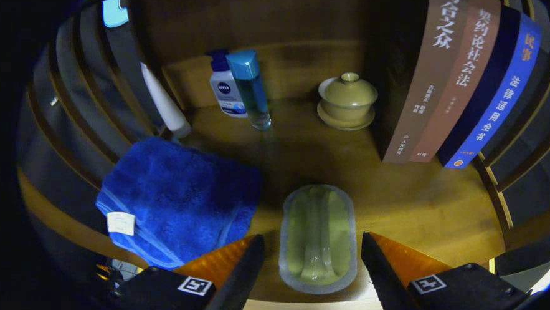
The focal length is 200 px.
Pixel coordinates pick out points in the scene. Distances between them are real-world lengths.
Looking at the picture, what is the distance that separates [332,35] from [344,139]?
0.18 metres

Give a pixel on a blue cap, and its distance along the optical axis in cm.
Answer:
(245,64), 21.1 cm

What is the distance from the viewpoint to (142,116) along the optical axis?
10.74 inches

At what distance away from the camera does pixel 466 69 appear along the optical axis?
3.85 inches

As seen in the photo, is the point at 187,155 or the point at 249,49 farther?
the point at 249,49

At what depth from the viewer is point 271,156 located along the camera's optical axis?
0.911 feet

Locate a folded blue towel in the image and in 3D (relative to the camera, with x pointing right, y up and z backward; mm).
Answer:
[180, 200], at (-95, -50, -182)

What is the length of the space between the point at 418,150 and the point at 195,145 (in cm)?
32.9

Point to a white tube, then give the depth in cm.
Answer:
(163,103), 27.0 cm

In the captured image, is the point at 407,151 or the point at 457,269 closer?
the point at 457,269

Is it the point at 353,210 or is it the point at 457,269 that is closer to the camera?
the point at 457,269

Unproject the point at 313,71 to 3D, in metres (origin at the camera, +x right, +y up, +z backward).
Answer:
(0.056, 0.153, -0.297)

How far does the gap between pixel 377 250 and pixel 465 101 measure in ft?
0.59

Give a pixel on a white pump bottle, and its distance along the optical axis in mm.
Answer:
(226, 87), 282 mm

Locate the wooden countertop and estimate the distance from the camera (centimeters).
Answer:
(416, 203), 19.0 centimeters

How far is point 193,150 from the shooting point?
0.23 metres

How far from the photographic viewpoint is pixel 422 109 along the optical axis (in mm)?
151

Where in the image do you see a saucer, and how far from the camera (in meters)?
(345, 124), 0.270 meters

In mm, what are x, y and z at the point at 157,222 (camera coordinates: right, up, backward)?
(-120, -74, -167)

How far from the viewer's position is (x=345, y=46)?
24.8cm

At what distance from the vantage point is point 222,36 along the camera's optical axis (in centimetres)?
25.3

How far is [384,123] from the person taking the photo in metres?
0.23

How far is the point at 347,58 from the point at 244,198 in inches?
10.50
